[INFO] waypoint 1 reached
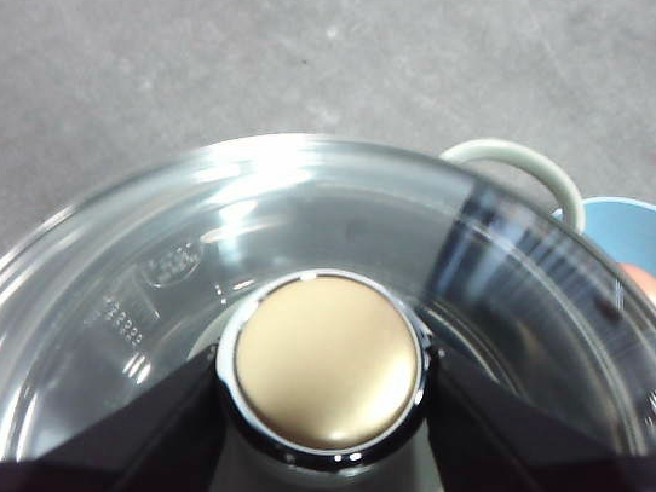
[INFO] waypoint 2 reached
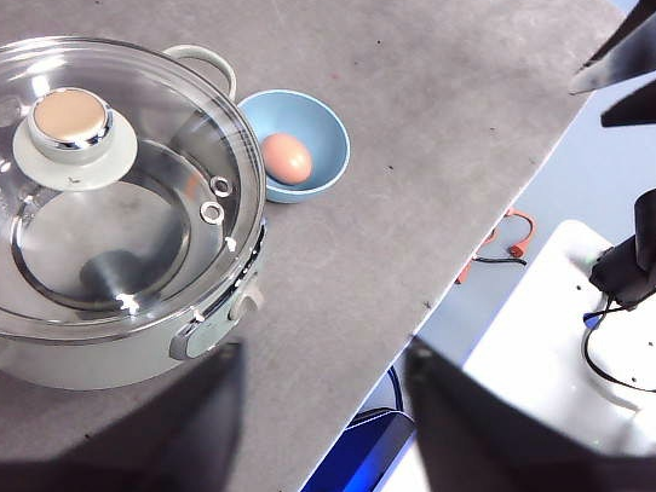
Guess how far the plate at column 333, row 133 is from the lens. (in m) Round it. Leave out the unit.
0.55
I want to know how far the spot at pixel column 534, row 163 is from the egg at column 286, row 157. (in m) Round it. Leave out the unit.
0.31
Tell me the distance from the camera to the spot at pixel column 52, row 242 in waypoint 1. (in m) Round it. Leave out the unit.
0.20
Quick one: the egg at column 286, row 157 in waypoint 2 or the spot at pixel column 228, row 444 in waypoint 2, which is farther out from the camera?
egg at column 286, row 157 in waypoint 2
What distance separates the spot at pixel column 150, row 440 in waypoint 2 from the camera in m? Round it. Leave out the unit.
0.08
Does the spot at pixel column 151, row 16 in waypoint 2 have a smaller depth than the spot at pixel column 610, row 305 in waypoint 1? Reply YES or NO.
NO
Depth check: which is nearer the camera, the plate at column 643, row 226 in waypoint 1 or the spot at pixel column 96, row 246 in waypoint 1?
spot at pixel column 96, row 246 in waypoint 1
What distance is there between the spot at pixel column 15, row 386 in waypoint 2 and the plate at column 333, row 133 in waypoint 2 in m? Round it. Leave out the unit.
0.35
